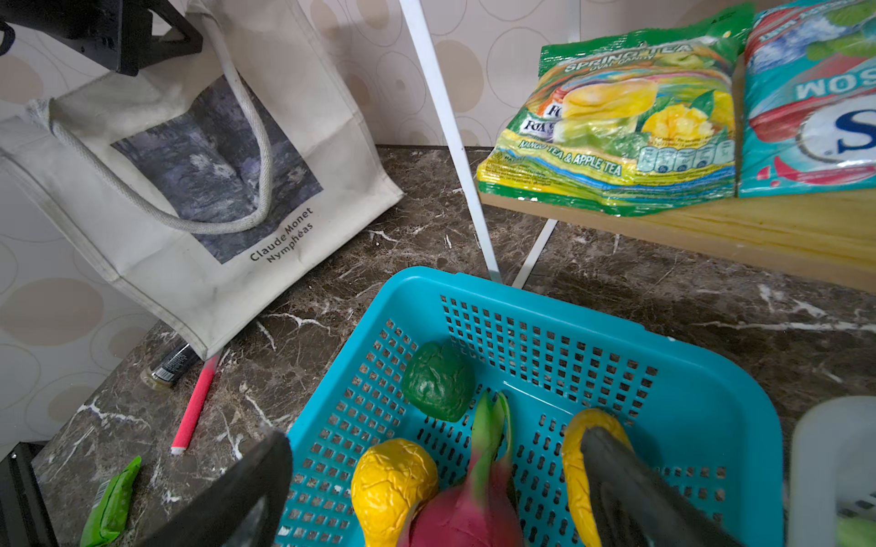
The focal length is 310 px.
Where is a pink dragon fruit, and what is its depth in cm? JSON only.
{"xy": [466, 516], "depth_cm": 18.6}
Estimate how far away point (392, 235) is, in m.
0.482
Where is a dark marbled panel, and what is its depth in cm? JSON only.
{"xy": [213, 156], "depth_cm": 31.7}
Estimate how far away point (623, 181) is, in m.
0.171
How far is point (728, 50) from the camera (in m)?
0.187
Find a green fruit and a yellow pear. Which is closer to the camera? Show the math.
Green fruit: pixel (438, 385), depth ≈ 25.5 cm
Yellow pear: pixel (393, 477), depth ≈ 22.8 cm
Comparison: 22.8 < 25.5
Closer to the camera: yellow pear
